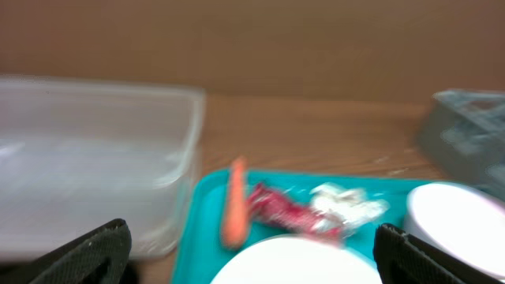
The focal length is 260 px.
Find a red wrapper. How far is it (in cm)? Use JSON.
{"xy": [278, 212], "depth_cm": 29.5}
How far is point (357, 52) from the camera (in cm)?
59.6
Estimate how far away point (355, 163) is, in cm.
42.9
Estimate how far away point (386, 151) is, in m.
0.468
